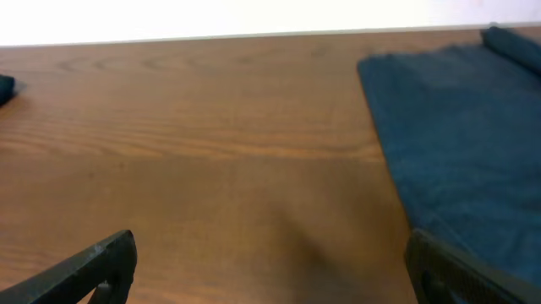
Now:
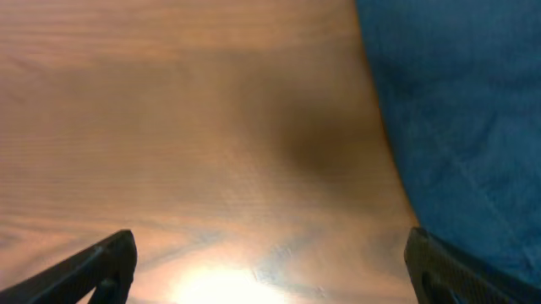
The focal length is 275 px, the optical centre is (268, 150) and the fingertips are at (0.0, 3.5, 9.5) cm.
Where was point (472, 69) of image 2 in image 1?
[488, 191]
